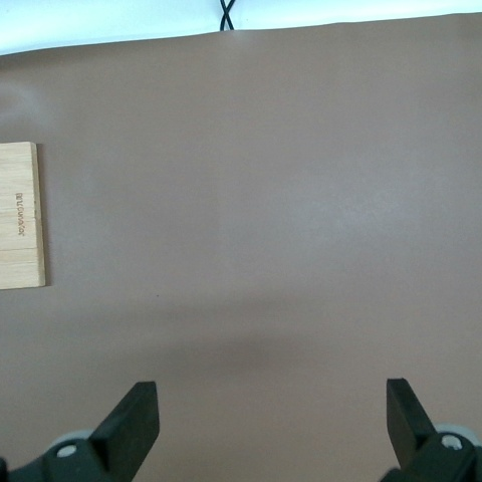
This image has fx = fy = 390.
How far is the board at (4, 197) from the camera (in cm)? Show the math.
Actual span: about 23.4 cm
Opposite edges: (2, 144), (10, 287)
Span in pixels = sqrt((10 - 2)^2 + (287 - 144)^2) = 143 px
Depth = focal length * actual span / span in pixels = 390 * 23.4 / 143 = 63.8 cm
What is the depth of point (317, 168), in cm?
64.0
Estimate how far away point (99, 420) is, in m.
0.638
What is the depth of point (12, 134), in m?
0.642
